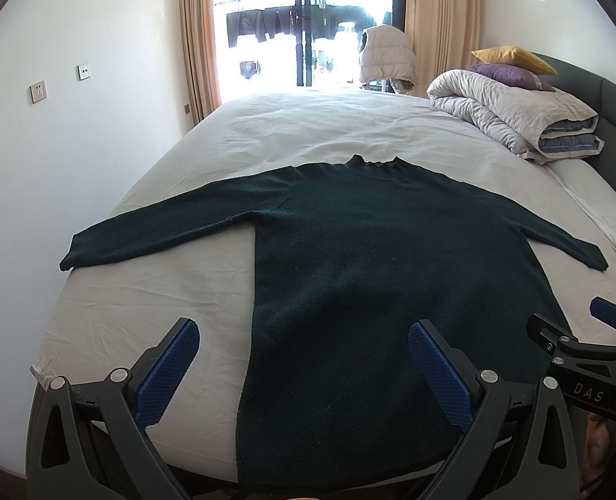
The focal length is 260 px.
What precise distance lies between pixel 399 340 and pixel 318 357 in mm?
73

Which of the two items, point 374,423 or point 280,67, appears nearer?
point 374,423

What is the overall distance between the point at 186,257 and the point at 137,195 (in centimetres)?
22.5

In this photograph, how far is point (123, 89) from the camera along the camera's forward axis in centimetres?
107.7

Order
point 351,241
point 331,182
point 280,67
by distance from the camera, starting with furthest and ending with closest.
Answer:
point 280,67
point 331,182
point 351,241

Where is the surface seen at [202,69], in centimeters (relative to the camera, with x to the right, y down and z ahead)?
(-96.3, -165.6, 180.8)

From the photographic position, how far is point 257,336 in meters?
0.205

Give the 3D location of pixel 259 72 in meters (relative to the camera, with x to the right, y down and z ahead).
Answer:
(-0.702, -2.594, 3.098)

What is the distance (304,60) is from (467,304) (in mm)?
2688

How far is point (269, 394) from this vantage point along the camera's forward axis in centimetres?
17.2

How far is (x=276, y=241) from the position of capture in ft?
0.959

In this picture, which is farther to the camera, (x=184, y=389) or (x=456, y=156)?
(x=456, y=156)

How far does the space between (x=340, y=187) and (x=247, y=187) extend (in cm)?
14.6

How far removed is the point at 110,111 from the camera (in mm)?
1009

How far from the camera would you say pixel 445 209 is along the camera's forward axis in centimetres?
38.7

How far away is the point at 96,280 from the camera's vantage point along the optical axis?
0.794 ft

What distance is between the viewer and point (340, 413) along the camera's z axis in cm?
16.4

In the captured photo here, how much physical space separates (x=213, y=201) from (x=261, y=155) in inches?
8.66

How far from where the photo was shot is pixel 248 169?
463 mm

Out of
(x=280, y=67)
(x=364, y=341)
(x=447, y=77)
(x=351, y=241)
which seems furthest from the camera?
(x=280, y=67)

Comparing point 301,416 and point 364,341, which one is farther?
point 364,341

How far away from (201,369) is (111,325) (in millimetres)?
118

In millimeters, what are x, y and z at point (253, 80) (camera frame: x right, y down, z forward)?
(-799, -2495, 3164)
